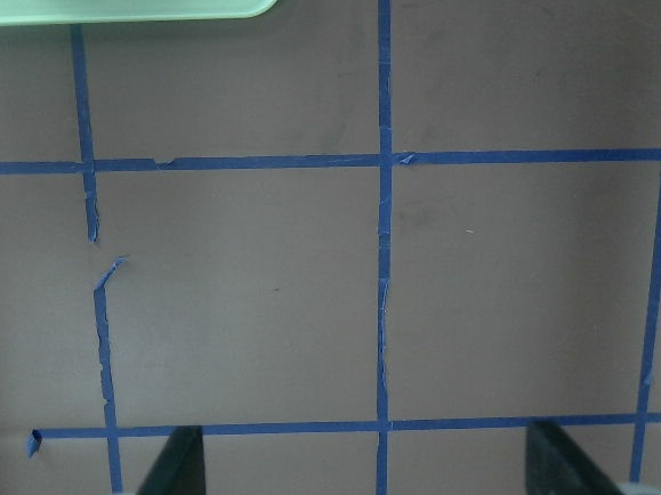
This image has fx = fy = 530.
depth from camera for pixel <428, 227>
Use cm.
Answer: roughly 45.5 cm
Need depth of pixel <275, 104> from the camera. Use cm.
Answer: roughly 42.8 cm
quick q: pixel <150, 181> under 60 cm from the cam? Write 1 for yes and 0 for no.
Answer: 1
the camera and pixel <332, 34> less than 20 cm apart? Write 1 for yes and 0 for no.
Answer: 0
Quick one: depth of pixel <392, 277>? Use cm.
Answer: roughly 46.2 cm
